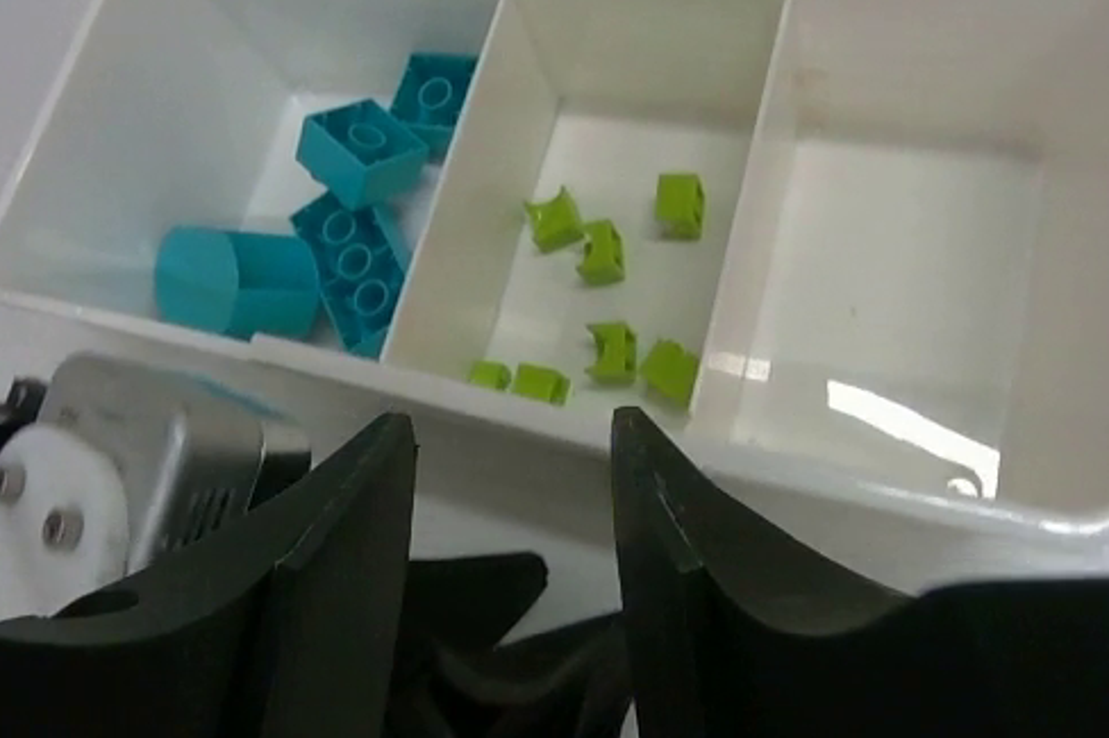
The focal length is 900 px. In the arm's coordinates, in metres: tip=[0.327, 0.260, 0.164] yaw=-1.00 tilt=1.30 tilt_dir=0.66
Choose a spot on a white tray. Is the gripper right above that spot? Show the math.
White tray: pixel (926, 103)
Spot straight below the gripper: (676, 549)
Error right in the image ≈ 0.090 m
Error up in the image ≈ 0.123 m
Image right, in the arm's axes = (cos(yaw), sin(yaw)) = (cos(-1.00), sin(-1.00)) = (0.540, -0.841)
Image up, in the arm's axes = (-sin(yaw), cos(yaw)) = (0.841, 0.540)
Move = error right × image right + error up × image up = 0.090 × (0.540, -0.841) + 0.123 × (0.841, 0.540) = (0.152, -0.009) m
New position = tip + move = (0.327, 0.260) + (0.152, -0.009) = (0.479, 0.251) m
Length of the move = √(0.152² + (-0.009)²) = 0.152 m
Lined up (within 0.02 m)? 0.152 ≥ 0.02, so no
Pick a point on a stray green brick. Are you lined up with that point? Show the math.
Stray green brick: pixel (678, 194)
Spot straight below the gripper: (676, 549)
Error right in the image ≈ 0.013 m
Error up in the image ≈ 0.107 m
Image right, in the arm's axes = (cos(yaw), sin(yaw)) = (cos(-1.00), sin(-1.00)) = (0.540, -0.841)
Image up, in the arm's axes = (-sin(yaw), cos(yaw)) = (0.841, 0.540)
Move = error right × image right + error up × image up = 0.013 × (0.540, -0.841) + 0.107 × (0.841, 0.540) = (0.097, 0.047) m
New position = tip + move = (0.327, 0.260) + (0.097, 0.047) = (0.424, 0.307) m
Length of the move = √(0.097² + 0.047²) = 0.108 m
Lined up (within 0.02 m)? 0.108 ≥ 0.02, so no
